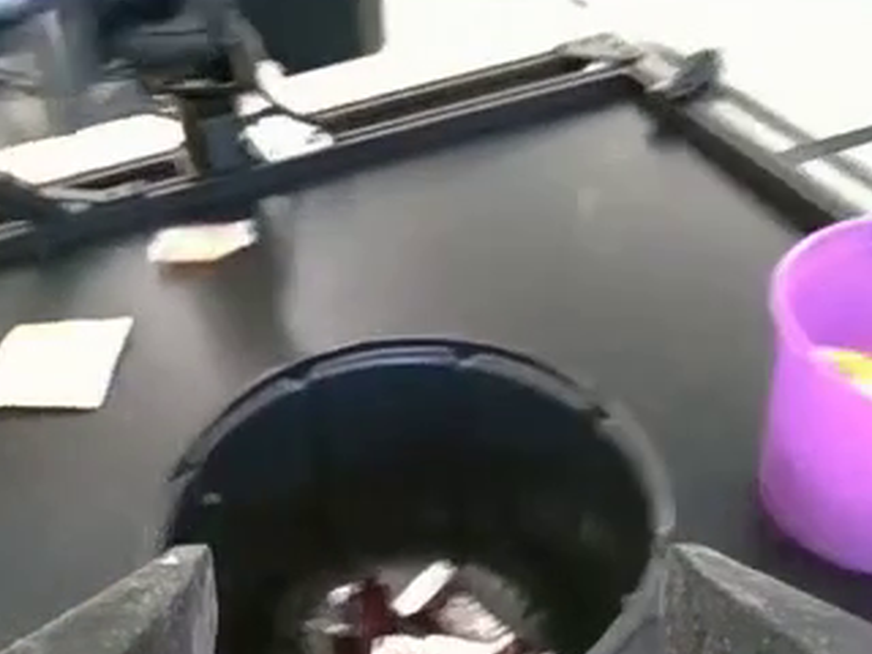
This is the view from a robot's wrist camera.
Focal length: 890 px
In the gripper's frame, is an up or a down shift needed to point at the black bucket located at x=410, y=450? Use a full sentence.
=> For pointing at the black bucket located at x=410, y=450, the required vertical shift in the tool frame is down.
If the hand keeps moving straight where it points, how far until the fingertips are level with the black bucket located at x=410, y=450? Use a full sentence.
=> The forward distance from the fingertips along the gripper's axis to the black bucket located at x=410, y=450 is 27.5 cm.
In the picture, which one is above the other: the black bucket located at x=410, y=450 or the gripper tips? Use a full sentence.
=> In the picture, the black bucket located at x=410, y=450 is above the gripper tips.
